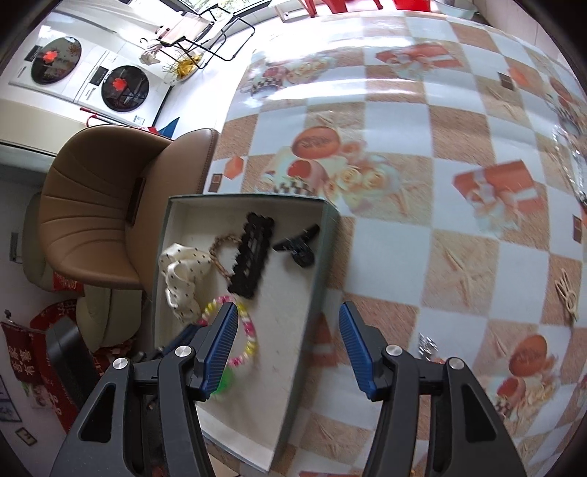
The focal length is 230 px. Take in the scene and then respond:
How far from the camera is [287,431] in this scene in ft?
0.566

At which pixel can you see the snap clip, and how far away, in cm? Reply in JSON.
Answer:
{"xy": [253, 255], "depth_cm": 21.2}

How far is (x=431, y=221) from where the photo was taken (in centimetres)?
15.4

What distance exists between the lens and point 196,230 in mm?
265

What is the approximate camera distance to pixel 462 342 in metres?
0.130

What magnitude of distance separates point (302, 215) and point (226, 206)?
89mm

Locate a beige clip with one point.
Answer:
(566, 294)

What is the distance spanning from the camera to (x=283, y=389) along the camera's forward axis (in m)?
0.195

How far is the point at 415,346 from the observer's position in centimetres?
14.9

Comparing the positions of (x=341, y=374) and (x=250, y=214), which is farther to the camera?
(x=250, y=214)

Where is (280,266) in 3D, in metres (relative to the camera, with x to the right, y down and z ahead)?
(-0.006, 0.015, 0.208)

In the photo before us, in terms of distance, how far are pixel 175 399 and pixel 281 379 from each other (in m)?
0.168

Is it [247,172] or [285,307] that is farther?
[247,172]

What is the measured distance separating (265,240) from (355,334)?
13.8cm

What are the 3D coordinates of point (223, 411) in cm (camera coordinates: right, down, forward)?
(-8.2, 20.6, 22.7)

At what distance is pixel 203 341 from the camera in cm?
8.4

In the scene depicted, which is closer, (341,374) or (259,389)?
(341,374)

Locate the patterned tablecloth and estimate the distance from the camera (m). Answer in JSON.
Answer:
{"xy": [403, 165], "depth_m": 0.167}

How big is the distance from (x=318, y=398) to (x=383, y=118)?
275 millimetres

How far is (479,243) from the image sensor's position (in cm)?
13.2
